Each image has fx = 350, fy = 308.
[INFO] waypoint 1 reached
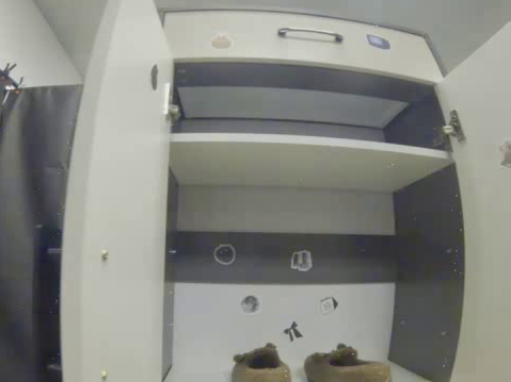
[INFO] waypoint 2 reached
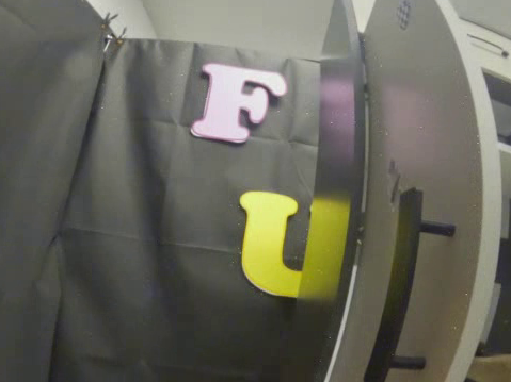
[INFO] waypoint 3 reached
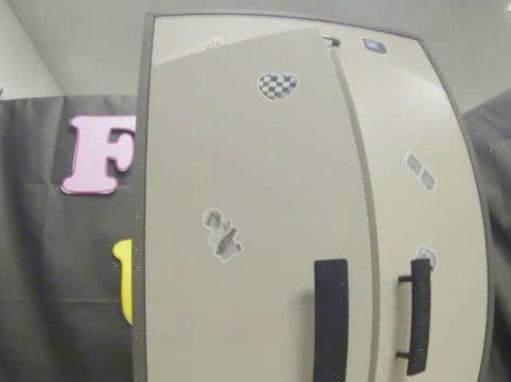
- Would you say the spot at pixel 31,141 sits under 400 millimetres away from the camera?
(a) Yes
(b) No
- (b) No
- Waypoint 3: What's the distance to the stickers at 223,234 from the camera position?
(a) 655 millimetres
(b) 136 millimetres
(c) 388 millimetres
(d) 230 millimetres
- (c) 388 millimetres
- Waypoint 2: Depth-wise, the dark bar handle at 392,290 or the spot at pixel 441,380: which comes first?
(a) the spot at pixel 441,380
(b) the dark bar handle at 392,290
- (a) the spot at pixel 441,380
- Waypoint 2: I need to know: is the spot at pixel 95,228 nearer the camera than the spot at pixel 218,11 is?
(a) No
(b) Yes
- (b) Yes
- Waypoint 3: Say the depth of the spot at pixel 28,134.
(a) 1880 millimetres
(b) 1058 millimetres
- (b) 1058 millimetres
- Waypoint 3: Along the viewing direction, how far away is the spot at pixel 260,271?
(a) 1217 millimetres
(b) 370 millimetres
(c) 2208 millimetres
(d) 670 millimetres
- (b) 370 millimetres
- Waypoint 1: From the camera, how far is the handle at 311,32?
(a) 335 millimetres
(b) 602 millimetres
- (b) 602 millimetres
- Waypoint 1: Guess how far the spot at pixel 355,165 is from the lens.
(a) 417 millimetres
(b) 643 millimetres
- (b) 643 millimetres
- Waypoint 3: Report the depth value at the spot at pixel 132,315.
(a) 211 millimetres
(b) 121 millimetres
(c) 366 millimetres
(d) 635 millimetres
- (c) 366 millimetres
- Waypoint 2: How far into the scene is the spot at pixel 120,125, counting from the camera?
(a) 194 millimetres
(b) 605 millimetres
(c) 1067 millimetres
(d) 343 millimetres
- (c) 1067 millimetres
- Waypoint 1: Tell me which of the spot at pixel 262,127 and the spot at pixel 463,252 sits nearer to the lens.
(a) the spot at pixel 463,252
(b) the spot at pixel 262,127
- (a) the spot at pixel 463,252
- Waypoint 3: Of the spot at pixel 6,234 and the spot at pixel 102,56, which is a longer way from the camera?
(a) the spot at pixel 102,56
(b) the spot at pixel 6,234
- (a) the spot at pixel 102,56
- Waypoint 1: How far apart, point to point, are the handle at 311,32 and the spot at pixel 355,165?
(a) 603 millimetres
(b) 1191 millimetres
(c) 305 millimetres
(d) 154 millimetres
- (c) 305 millimetres
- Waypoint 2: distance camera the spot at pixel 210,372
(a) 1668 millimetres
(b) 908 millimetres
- (b) 908 millimetres
